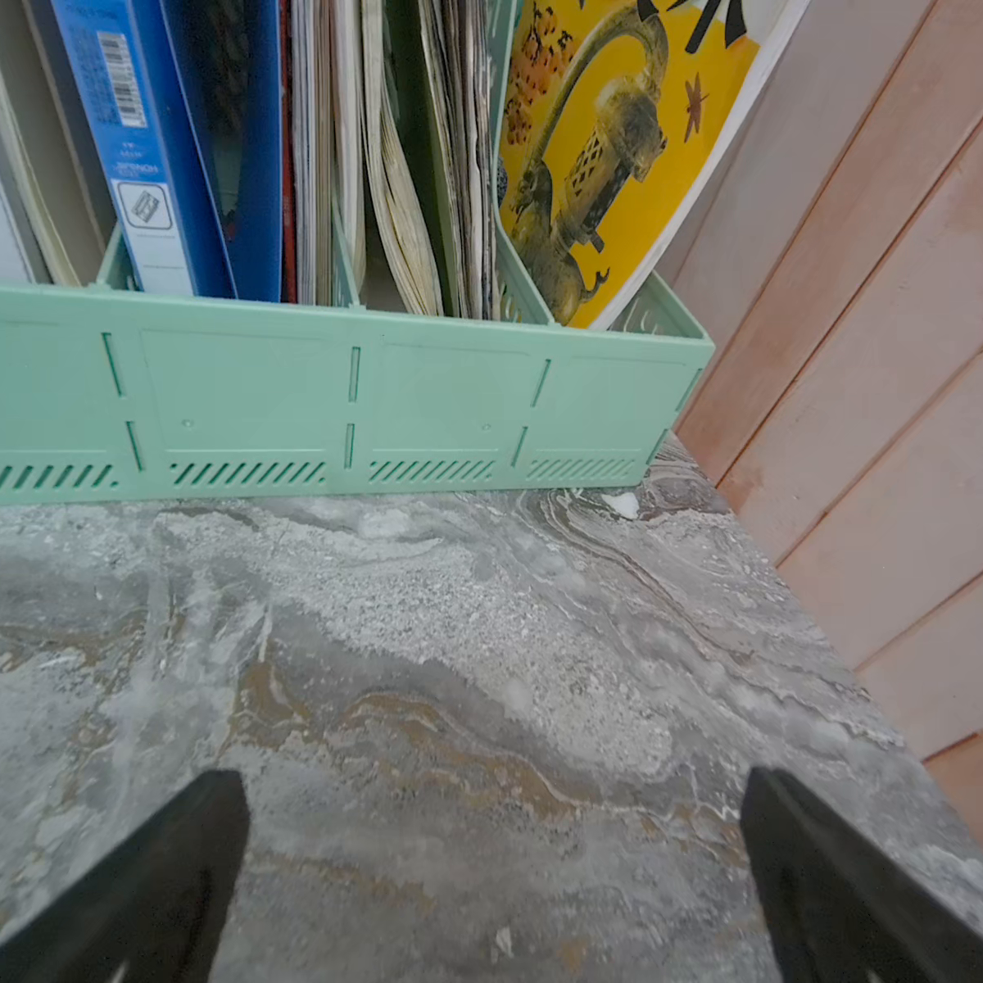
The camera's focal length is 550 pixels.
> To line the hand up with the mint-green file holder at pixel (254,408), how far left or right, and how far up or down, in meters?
0.096 m left and 0.017 m up.
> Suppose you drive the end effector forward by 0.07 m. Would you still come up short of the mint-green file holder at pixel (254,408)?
Yes.
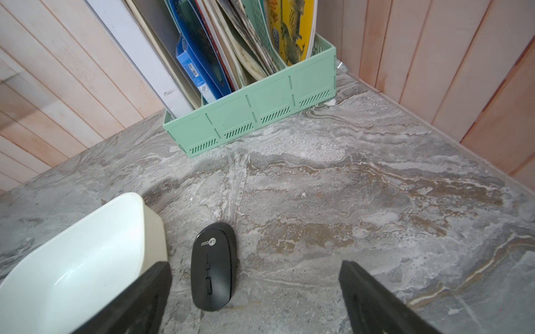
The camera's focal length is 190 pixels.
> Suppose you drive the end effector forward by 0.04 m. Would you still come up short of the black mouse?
Yes.
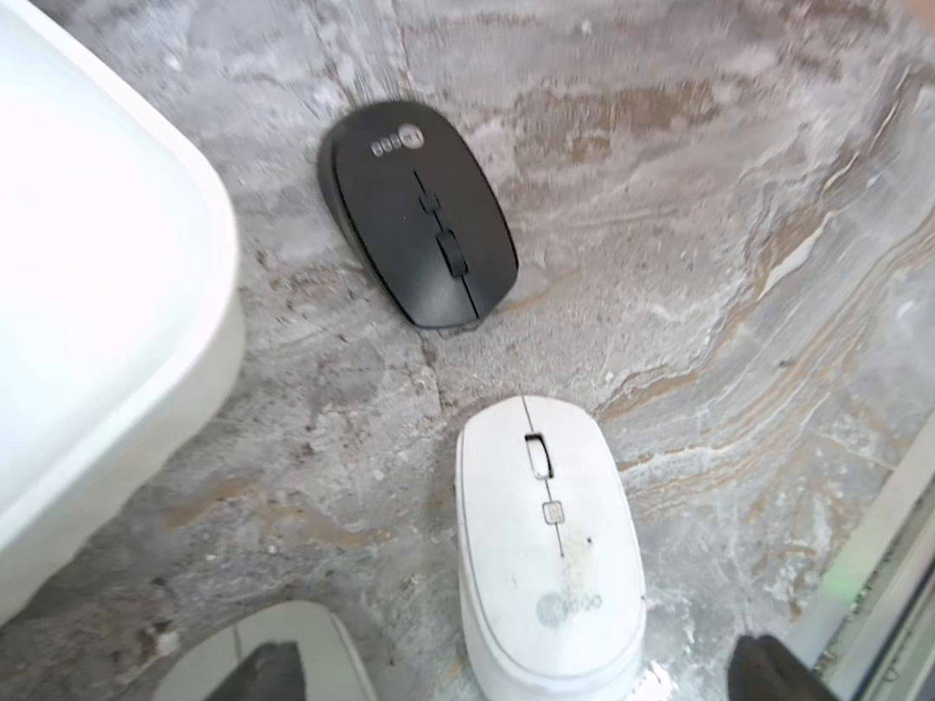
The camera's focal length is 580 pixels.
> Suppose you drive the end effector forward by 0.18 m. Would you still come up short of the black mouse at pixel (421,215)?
No.
